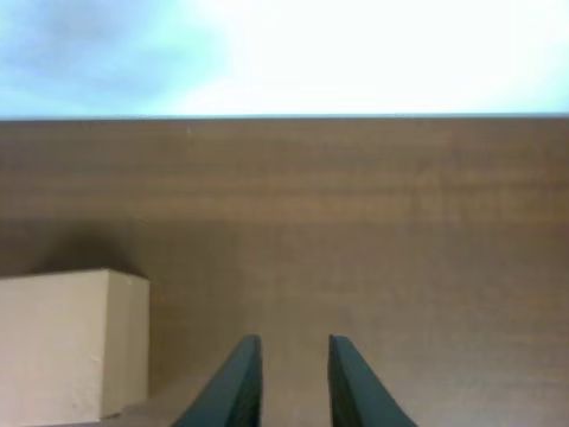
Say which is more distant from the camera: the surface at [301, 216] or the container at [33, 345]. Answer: surface at [301, 216]
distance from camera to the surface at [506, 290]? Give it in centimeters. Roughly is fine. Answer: 44
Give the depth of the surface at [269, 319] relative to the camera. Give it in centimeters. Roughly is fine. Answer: 46
